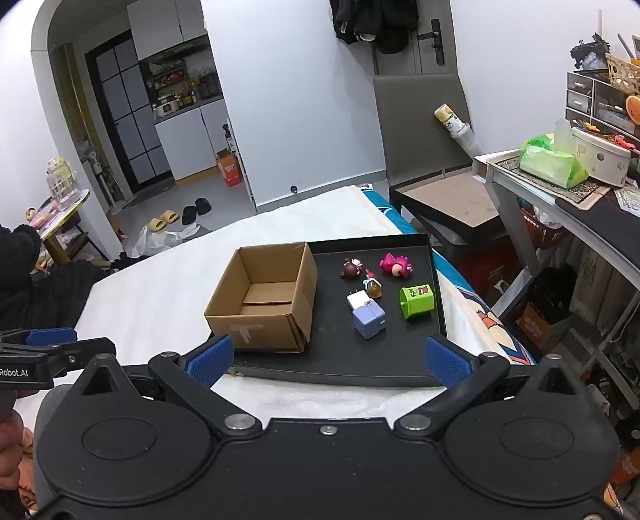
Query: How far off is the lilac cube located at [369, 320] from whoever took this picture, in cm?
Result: About 47.7 centimetres.
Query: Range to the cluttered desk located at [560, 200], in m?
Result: 0.327 metres or so.
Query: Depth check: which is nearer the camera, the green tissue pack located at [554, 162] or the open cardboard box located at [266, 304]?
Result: Closer: the green tissue pack
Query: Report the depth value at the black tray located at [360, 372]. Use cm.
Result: Around 45.1 centimetres.
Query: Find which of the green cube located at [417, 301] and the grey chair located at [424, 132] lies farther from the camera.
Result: I think the grey chair.
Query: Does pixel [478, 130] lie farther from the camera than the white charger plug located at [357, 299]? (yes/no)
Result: Yes
